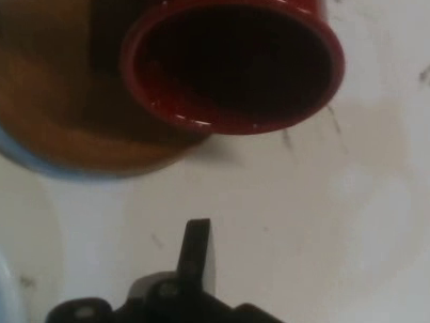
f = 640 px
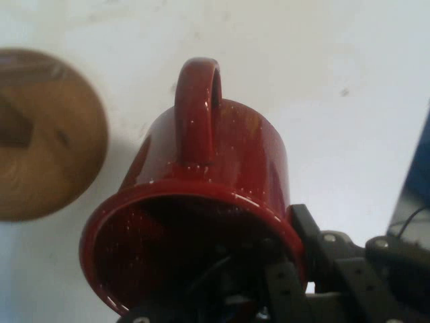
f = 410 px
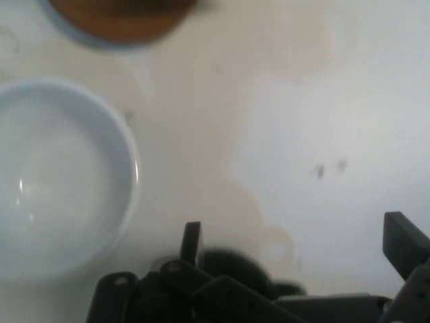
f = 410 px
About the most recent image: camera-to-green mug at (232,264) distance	34.9cm
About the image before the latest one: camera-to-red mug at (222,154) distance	14.6cm
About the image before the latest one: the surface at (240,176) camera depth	13.9cm
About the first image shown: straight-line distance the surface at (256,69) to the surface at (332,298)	12.7cm
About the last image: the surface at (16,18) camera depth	37.7cm
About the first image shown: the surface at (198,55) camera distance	34.6cm
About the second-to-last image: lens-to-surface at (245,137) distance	16.6cm
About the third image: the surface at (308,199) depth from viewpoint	37.1cm
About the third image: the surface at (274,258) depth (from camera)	36.6cm
